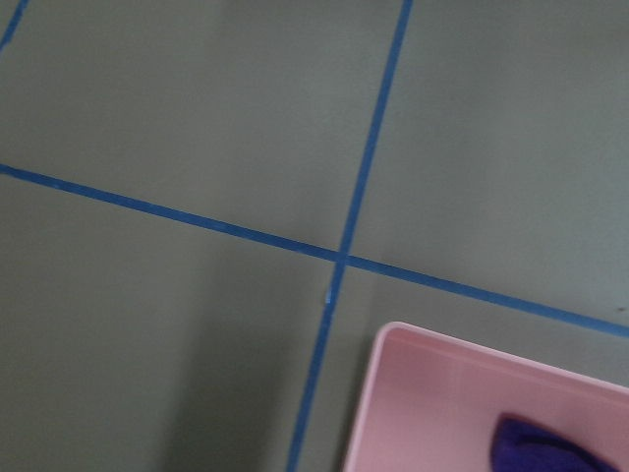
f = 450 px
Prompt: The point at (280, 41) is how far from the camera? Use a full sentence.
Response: The distance from the camera to the point at (280, 41) is 474 millimetres.

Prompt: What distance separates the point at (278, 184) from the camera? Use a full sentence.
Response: From the viewpoint of this photo, the point at (278, 184) is 443 millimetres away.

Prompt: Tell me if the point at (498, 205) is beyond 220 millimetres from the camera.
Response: Yes

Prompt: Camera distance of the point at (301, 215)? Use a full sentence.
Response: From the lens, the point at (301, 215) is about 436 millimetres away.

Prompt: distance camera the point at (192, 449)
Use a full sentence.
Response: The distance between the lens and the point at (192, 449) is 395 millimetres.

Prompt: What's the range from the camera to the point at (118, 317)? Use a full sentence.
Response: Measured from the camera, the point at (118, 317) is 419 millimetres away.

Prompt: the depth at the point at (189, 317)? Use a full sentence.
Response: From the viewpoint of this photo, the point at (189, 317) is 418 millimetres away.

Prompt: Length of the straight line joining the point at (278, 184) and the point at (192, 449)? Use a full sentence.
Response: Between the point at (278, 184) and the point at (192, 449), the distance is 252 millimetres.

